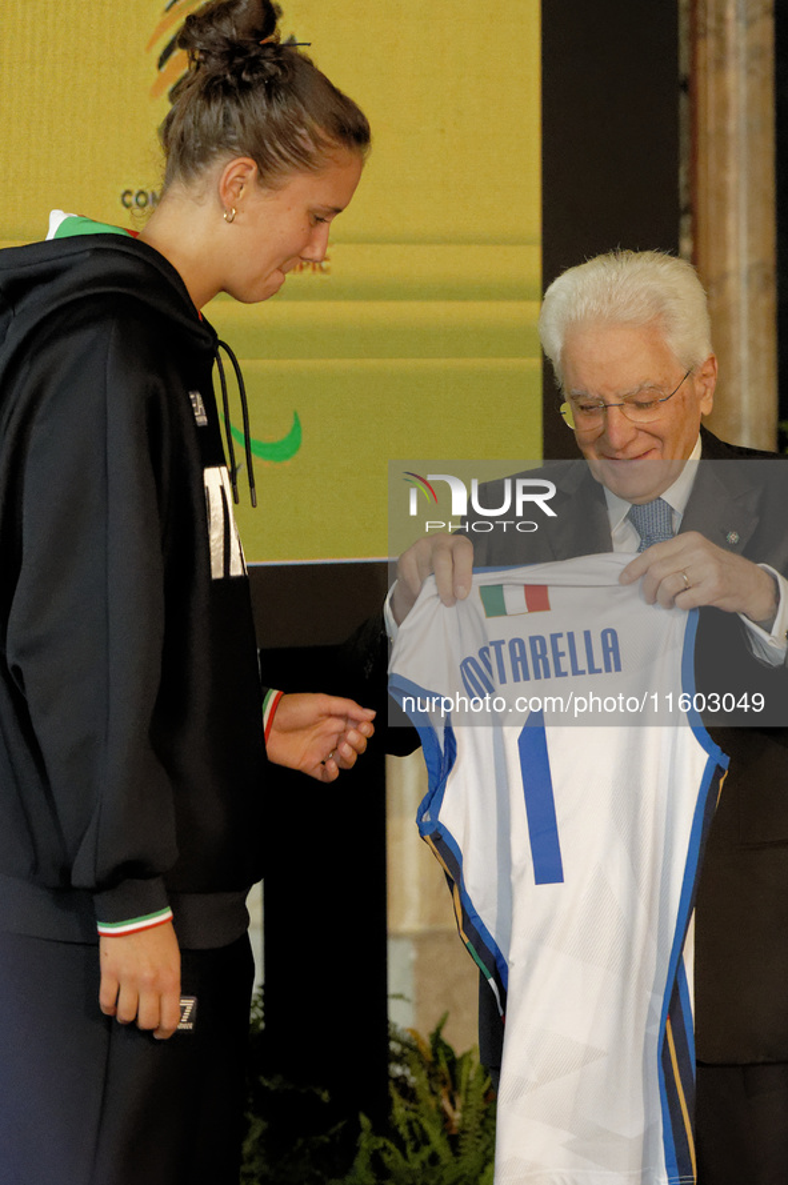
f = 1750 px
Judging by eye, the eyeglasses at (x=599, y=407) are 1.9 m from the camera.
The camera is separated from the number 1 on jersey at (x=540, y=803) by 1.8 m.
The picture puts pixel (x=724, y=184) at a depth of 2.7 m.
